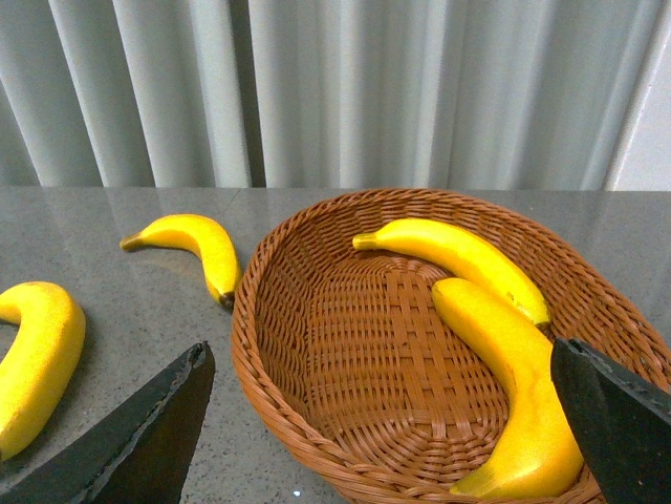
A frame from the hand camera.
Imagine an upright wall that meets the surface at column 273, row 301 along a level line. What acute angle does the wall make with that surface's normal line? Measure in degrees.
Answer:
64 degrees
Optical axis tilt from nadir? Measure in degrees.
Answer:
61 degrees
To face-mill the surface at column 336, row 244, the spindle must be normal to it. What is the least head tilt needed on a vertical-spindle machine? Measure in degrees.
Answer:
62 degrees
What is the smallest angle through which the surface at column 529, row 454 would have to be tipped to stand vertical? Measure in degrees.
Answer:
76 degrees
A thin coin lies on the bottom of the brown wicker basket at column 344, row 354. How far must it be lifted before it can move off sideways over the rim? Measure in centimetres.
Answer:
6cm
